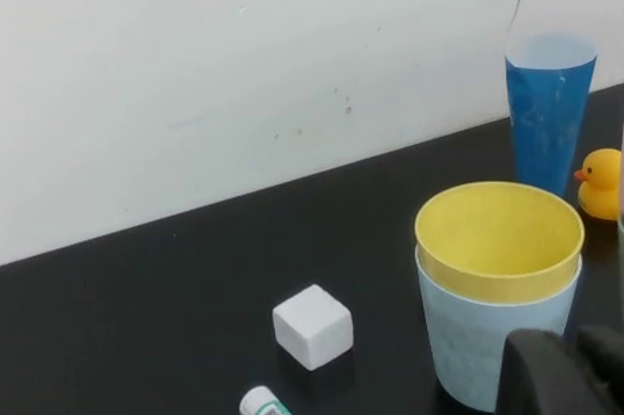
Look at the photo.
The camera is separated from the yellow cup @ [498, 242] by 437mm.
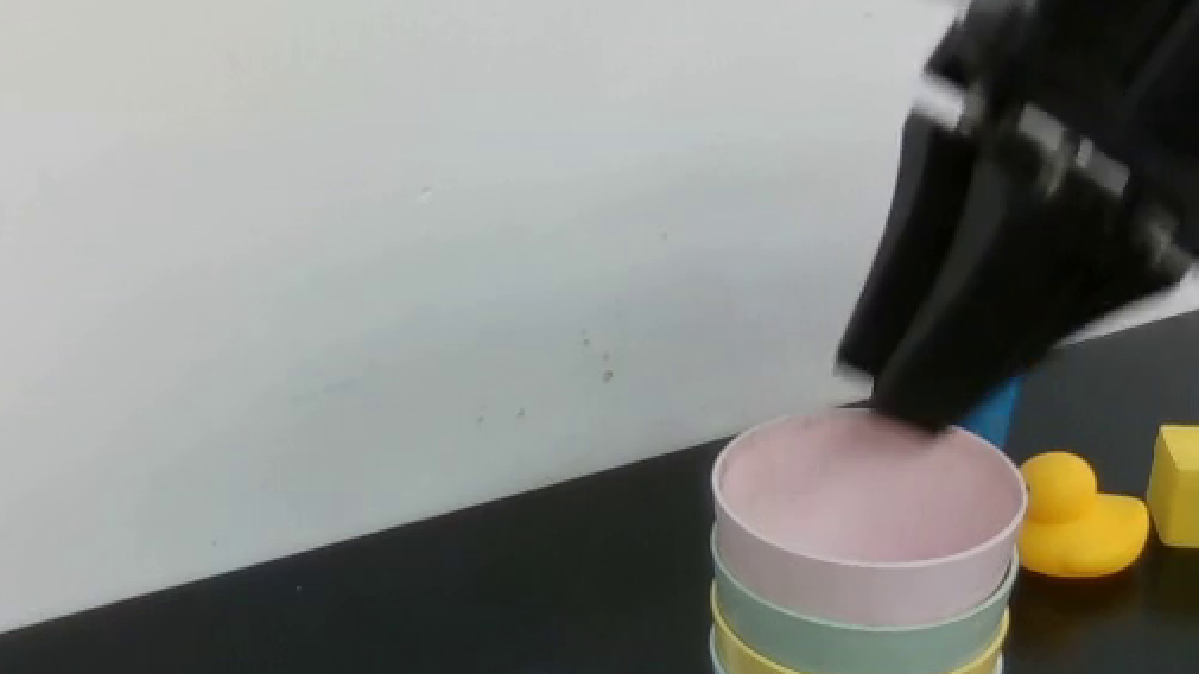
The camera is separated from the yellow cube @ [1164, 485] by 584mm.
